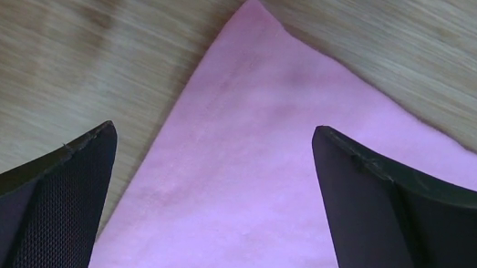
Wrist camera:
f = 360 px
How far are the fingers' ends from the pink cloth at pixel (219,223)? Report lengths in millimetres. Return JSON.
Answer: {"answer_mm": 89}
